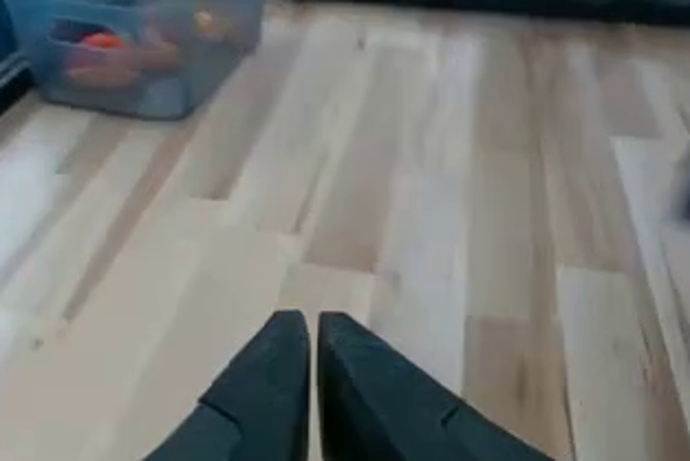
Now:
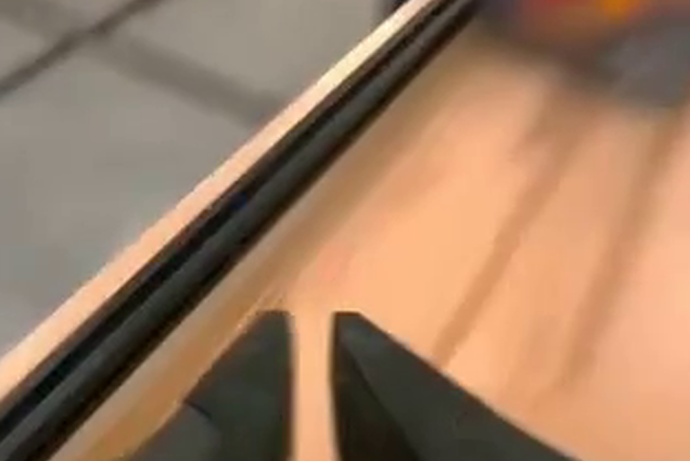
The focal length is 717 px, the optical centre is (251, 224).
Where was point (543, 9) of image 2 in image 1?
[78, 69]
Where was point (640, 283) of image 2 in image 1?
[132, 241]
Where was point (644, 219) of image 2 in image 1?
[144, 198]
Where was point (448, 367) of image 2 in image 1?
out of view
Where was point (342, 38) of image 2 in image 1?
hidden
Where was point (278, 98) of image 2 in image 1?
hidden
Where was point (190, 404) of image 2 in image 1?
on the gripper
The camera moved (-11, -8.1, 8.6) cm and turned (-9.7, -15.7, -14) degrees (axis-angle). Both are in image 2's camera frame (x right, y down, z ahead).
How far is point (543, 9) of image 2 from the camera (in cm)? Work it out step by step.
Same point in image 1: (78, 69)
Lens distortion: small
Corrected for the turn = (78, 69) rotated by (9.7, 15.7, 14) degrees = (331, -74)
Disparity in x = 331 - 543 = -212 px
Pixels from centre = 331 - 251 = 80 px
Depth = (focal length * move right - pixels from centre * move ahead) / disparity = (717 * (-11) - 80 * 8.6) / (-212) = (-7887 - 688) / (-212) = -8575 / (-212) = 40.4 cm
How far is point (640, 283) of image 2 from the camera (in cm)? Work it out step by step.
Same point in image 1: (132, 241)
Lens distortion: small
Corrected for the turn = (132, 241) rotated by (9.7, 15.7, 14) degrees = (343, 114)
Disparity in x = 343 - 640 = -297 px
Pixels from centre = 343 - 251 = 92 px
Depth = (focal length * move right - pixels from centre * move ahead) / disparity = (717 * (-11) - 92 * 8.6) / (-297) = (-7887 - 791.2) / (-297) = -8678.2 / (-297) = 29.2 cm
